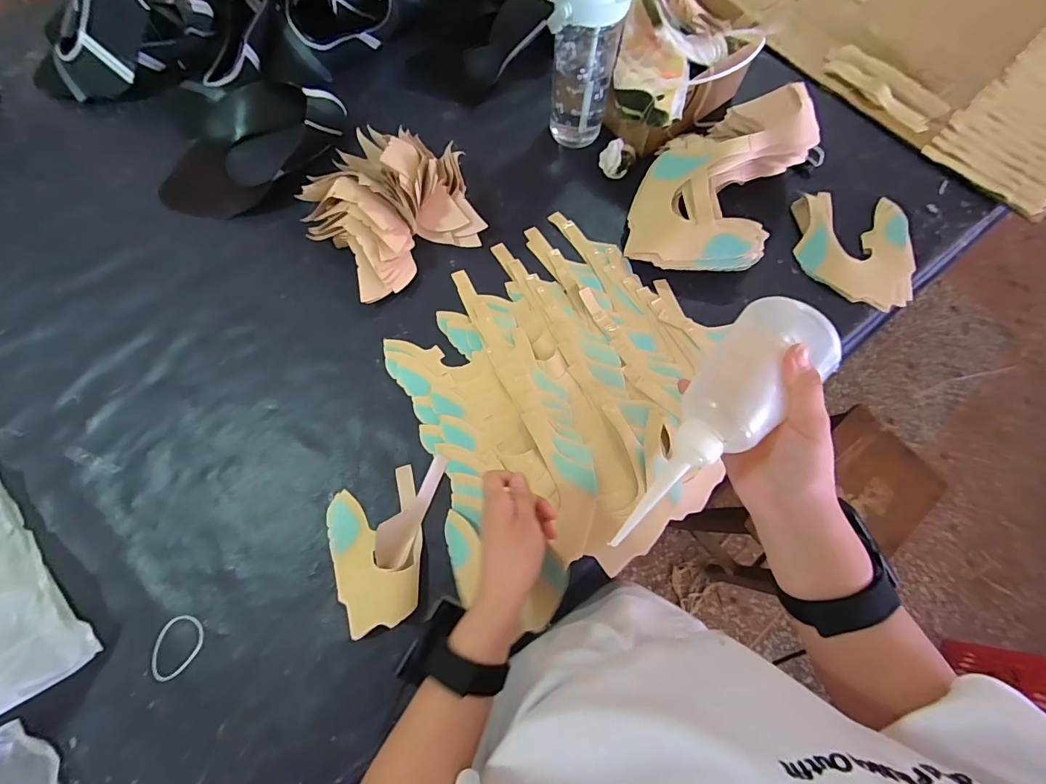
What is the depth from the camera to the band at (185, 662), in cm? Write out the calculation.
Edge pixels: (197, 618), (153, 679)
Physical span across the view ≈ 8.1 cm
Apparent span = √((197 − 153)² + (679 − 618)²) = 75 px
Focal length ≈ 440 px
Distance = focal length × physical span ÷ apparent span = 440 × 8.1 ÷ 75 = 47.5 cm
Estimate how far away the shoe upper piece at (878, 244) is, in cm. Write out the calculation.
Edge pixels: (792, 252), (914, 252)
Physical span across the view ≈ 17.1 cm
Apparent span = 914 − 792 = 122 px
Distance = focal length × physical span ÷ apparent span = 440 × 17.1 ÷ 122 = 61.7 cm
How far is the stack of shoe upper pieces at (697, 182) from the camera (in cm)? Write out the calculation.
Edge pixels: (792, 82), (697, 271)
Physical span across the view ≈ 28.0 cm
Apparent span = √((792 − 697)² + (271 − 82)²) = 212 px
Distance = focal length × physical span ÷ apparent span = 440 × 28.0 ÷ 212 = 58.1 cm
